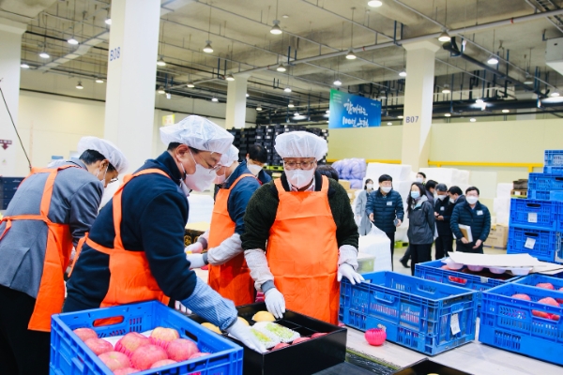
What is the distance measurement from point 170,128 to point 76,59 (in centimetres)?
1692

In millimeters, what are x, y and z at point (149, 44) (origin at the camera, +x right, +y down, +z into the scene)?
(-1764, -1915, 5918)

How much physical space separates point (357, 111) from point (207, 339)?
1191 centimetres

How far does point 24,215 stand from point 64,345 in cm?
111

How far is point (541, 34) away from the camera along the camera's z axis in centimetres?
1083

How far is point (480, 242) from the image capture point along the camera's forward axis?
5938 millimetres

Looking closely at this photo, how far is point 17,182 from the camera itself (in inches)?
304

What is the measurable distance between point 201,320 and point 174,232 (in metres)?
0.46

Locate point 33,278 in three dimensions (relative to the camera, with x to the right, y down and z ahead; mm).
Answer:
(-1157, 426, 2061)

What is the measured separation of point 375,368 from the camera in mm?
1589

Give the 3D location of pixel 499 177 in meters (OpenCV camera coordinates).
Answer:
(5.95, -0.27, 12.05)

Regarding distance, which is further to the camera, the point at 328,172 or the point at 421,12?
the point at 421,12

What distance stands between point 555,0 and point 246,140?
6854 millimetres

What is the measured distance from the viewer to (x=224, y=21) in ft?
36.9

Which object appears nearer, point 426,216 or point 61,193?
point 61,193

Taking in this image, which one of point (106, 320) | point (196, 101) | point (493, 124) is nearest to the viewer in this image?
point (106, 320)

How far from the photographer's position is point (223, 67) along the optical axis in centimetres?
1602

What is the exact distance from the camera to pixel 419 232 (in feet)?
20.9

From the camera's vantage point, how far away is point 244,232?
2.20 meters

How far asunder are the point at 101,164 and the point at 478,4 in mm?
9204

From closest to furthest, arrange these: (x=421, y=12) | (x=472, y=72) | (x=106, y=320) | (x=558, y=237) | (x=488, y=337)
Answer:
(x=106, y=320)
(x=488, y=337)
(x=558, y=237)
(x=421, y=12)
(x=472, y=72)

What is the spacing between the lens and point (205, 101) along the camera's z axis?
73.5 ft

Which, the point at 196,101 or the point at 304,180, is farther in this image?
the point at 196,101
